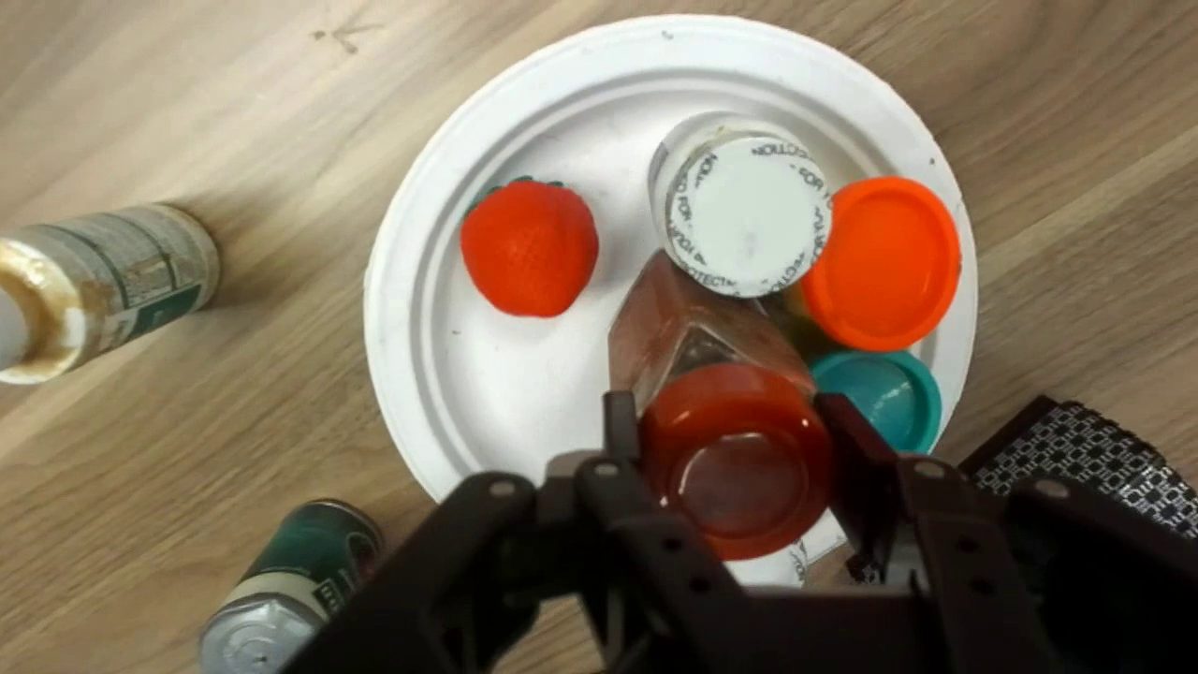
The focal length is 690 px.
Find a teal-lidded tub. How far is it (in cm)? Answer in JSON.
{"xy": [876, 399], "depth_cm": 22.1}
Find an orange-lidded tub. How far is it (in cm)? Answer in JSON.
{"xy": [883, 265], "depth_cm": 19.9}
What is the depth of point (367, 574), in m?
0.277
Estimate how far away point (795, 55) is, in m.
0.216
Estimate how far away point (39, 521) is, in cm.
29.1
